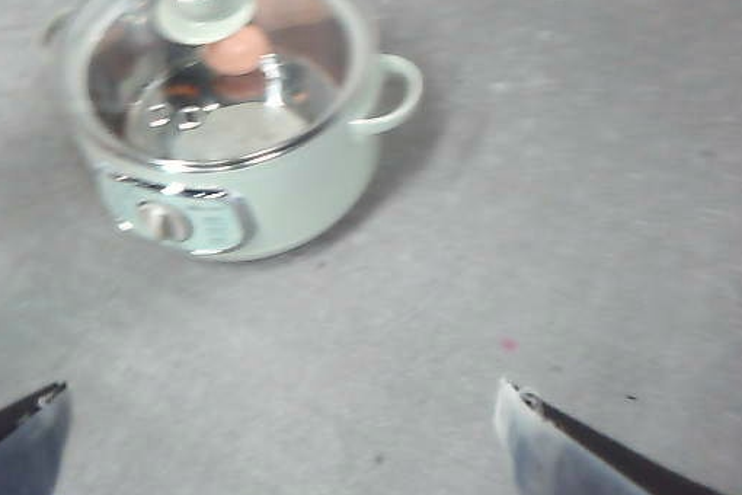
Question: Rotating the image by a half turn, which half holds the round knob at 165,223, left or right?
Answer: Right.

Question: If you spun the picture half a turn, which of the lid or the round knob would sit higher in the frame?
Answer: The round knob.

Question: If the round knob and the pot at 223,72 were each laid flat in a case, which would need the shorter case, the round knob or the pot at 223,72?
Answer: The round knob.

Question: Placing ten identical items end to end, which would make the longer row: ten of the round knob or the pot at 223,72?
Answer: The pot.

